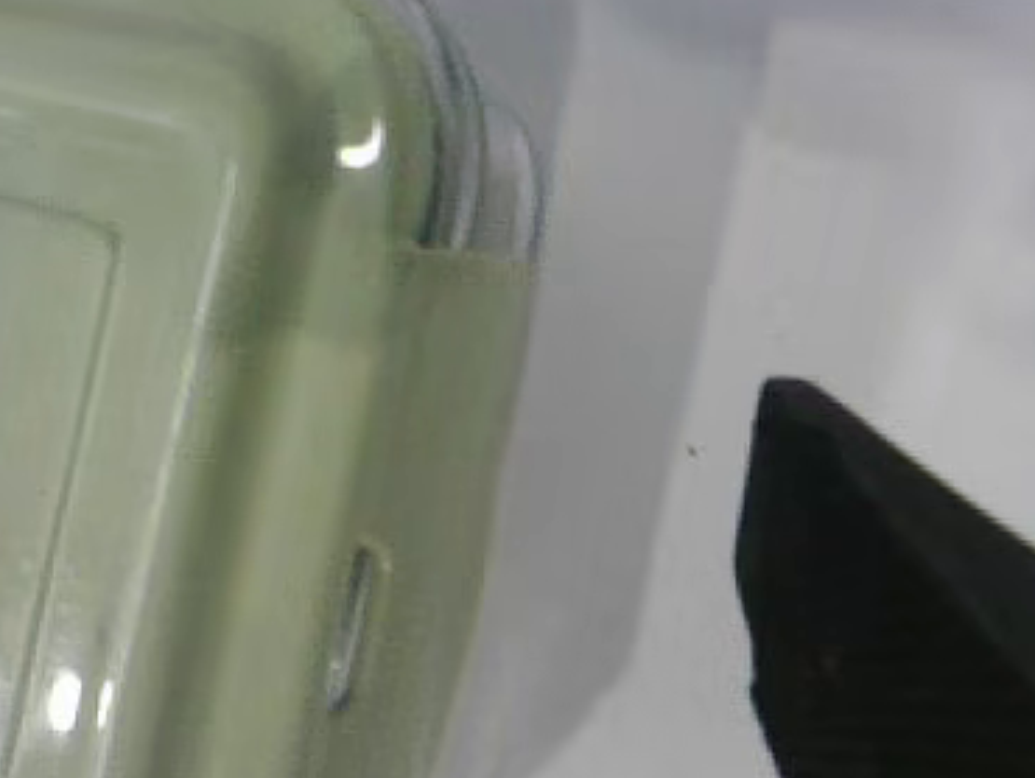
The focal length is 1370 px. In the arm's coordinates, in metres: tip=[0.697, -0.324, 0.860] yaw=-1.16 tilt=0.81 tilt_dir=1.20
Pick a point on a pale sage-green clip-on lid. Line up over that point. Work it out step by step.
Pale sage-green clip-on lid: at (146, 169)
Going straight down, the gripper lands at: (655, 432)
Gap right in the picture ≈ -0.036 m
Gap up in the picture ≈ 0.032 m
Picture right, in the arm's axes = (cos(yaw), sin(yaw)) = (cos(-1.16), sin(-1.16)) = (0.399, -0.917)
Picture up, in the arm's axes = (-sin(yaw), cos(yaw)) = (0.917, 0.399)
Move = gap right × picture right + gap up × picture up = -0.036 × (0.399, -0.917) + 0.032 × (0.917, 0.399) = (0.015, 0.046) m
Goal = tip + move = (0.697, -0.324) + (0.015, 0.046) = (0.712, -0.278) m
Length of the move = √(0.015² + 0.046²) = 0.048 m
Lined up already (within 0.02 m)? 0.048 ≥ 0.02, so no
